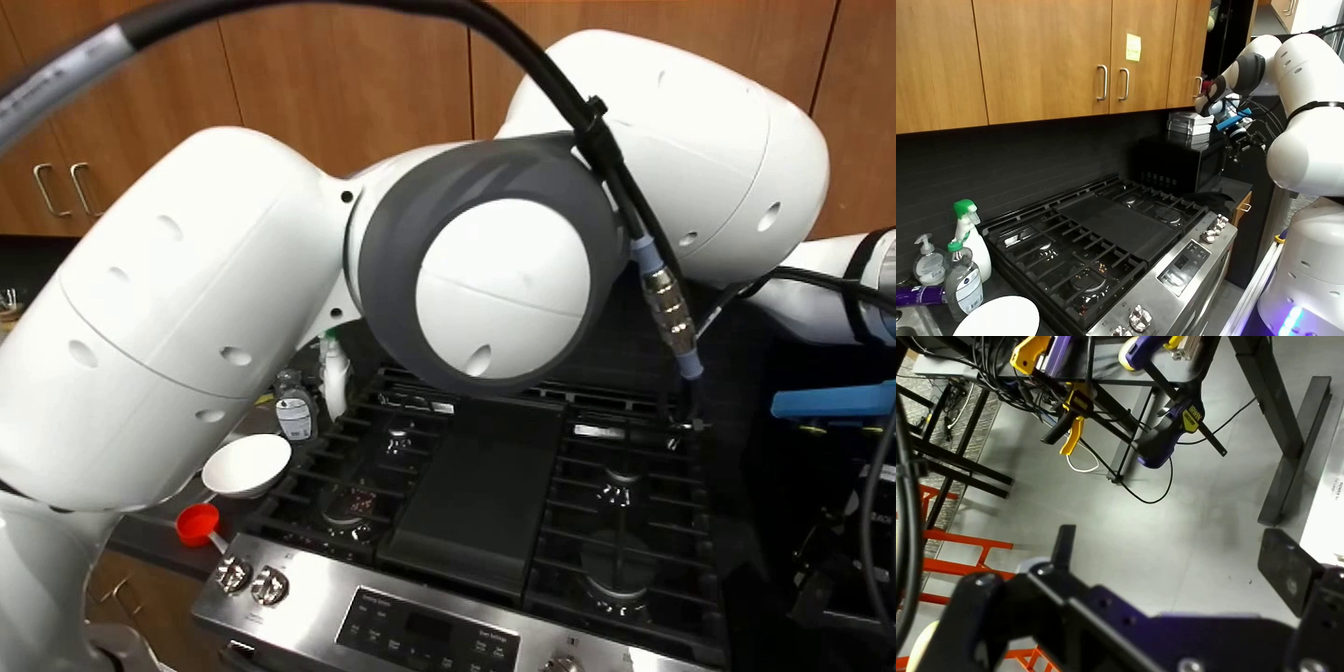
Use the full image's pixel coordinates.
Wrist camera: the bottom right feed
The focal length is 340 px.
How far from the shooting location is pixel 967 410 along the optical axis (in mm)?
3068

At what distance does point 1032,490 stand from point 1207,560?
4.251 feet

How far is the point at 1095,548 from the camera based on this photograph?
181.2cm

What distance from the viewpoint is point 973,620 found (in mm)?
88

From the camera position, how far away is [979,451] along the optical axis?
2.836 meters

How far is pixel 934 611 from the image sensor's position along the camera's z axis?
99.20 inches

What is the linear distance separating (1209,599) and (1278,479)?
540mm

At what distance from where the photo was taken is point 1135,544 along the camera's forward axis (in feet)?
5.507

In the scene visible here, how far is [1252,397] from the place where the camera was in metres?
1.533

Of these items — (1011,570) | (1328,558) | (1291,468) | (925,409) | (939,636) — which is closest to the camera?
(939,636)

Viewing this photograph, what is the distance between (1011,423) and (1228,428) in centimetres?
177.5

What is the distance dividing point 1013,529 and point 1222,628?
230.6cm

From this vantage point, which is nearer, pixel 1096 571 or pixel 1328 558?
pixel 1328 558

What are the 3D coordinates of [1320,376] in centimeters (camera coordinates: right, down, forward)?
(78.9, -50.3, 138.0)

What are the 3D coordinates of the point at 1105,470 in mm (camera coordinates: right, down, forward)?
(-84, -188, 1926)

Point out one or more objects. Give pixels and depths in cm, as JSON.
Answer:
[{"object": "dark table", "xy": [1107, 371], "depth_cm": 53.1}]

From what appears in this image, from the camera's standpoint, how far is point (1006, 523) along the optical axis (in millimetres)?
2342

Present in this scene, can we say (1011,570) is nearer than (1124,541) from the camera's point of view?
No
